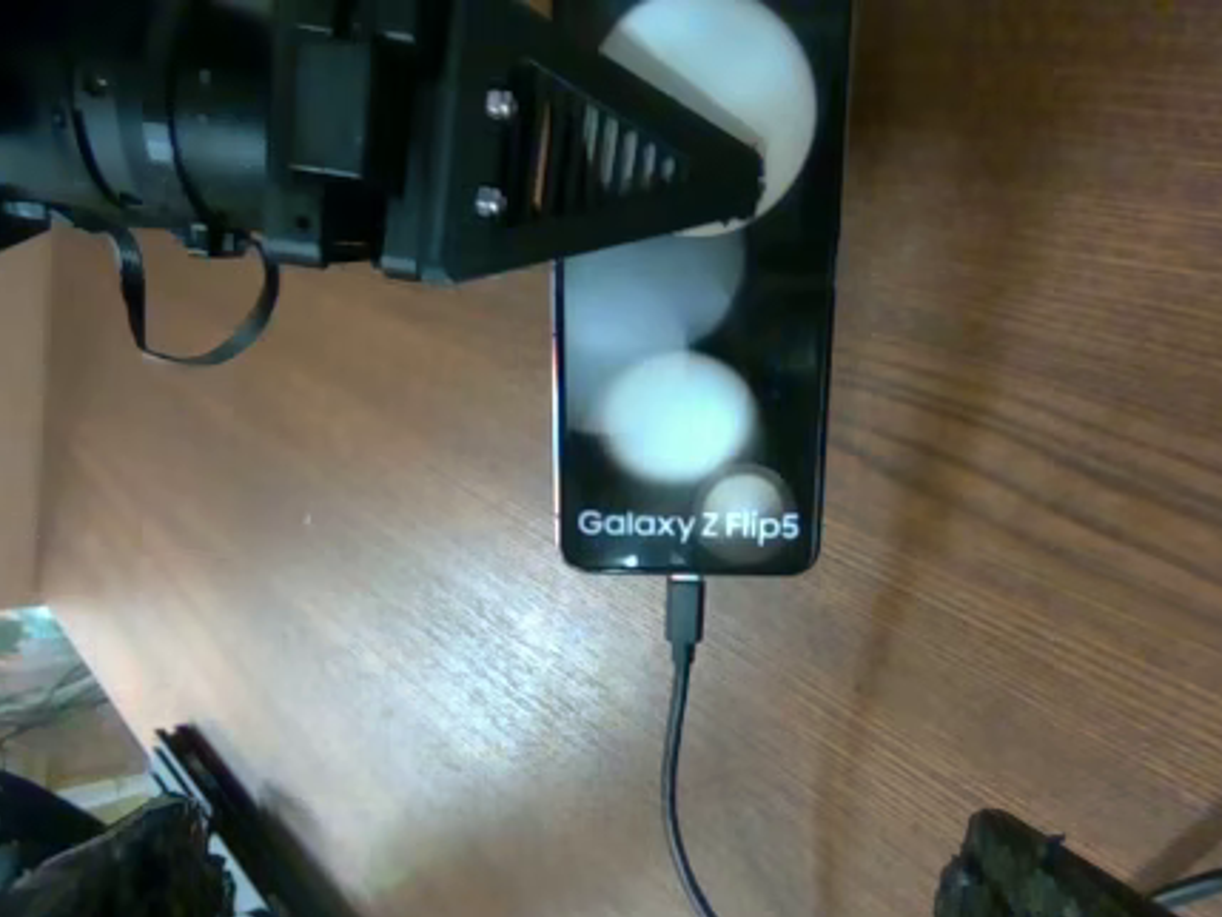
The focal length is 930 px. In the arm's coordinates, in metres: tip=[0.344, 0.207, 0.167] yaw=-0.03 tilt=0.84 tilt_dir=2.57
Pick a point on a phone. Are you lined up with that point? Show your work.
Phone: at (690, 311)
Spot straight below the gripper: (1104, 638)
Error right in the picture ≈ -0.067 m
Error up in the picture ≈ 0.076 m
Picture right, in the arm's axes = (cos(yaw), sin(yaw)) = (cos(-0.03), sin(-0.03)) = (1.000, -0.030)
Picture up, in the arm's axes = (-sin(yaw), cos(yaw)) = (0.030, 1.000)
Move = error right · picture right + error up · picture up = -0.067 · (1.000, -0.030) + 0.076 · (0.030, 1.000) = (-0.065, 0.078) m
New position = tip + move = (0.344, 0.207) + (-0.065, 0.078) = (0.279, 0.285) m
Length of the move = √((-0.065)² + 0.078²) = 0.102 m
Lined up (within 0.02 m)? 0.102 ≥ 0.02, so no
